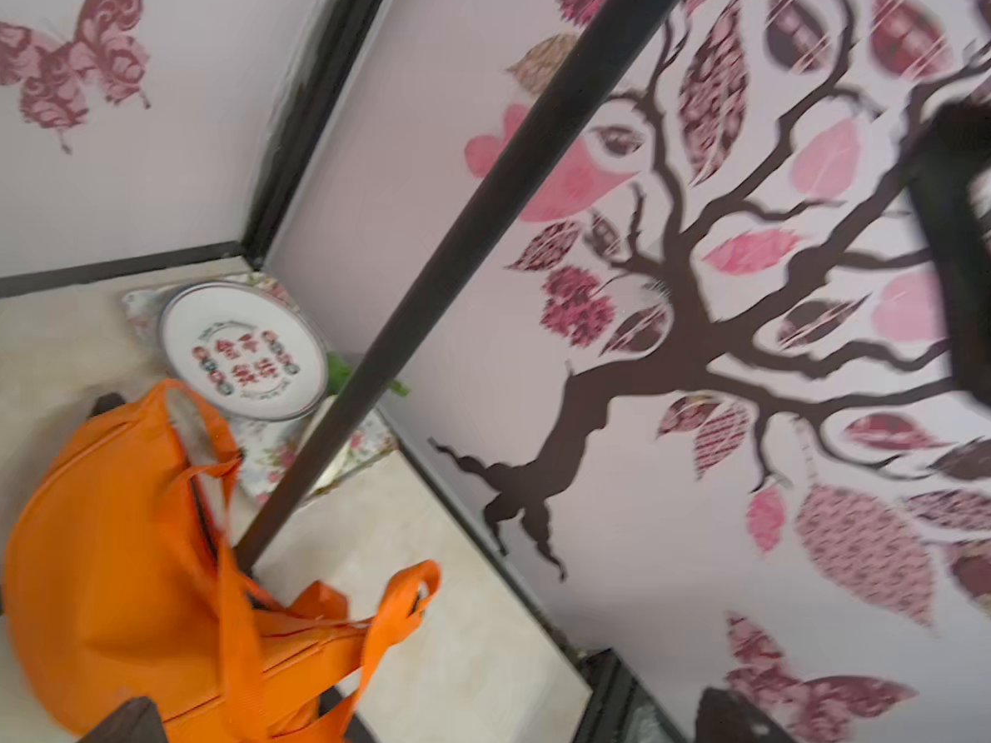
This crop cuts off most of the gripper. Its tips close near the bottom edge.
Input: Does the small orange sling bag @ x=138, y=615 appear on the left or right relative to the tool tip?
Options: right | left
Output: left
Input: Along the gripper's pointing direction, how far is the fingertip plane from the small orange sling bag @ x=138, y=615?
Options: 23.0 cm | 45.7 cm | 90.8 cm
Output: 23.0 cm
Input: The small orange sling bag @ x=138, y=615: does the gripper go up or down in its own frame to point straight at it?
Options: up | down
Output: down
